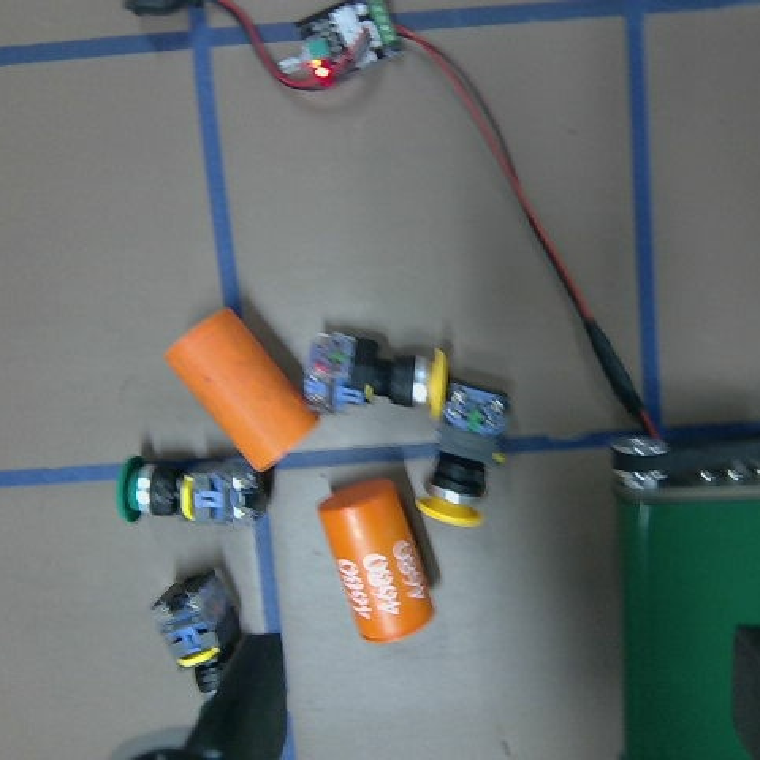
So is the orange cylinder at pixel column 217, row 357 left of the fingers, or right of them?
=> left
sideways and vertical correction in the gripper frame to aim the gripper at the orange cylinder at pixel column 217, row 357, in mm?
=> 135mm left / 45mm up
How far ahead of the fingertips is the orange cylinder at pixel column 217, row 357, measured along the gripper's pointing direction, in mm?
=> 233mm
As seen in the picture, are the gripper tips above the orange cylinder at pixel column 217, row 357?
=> no
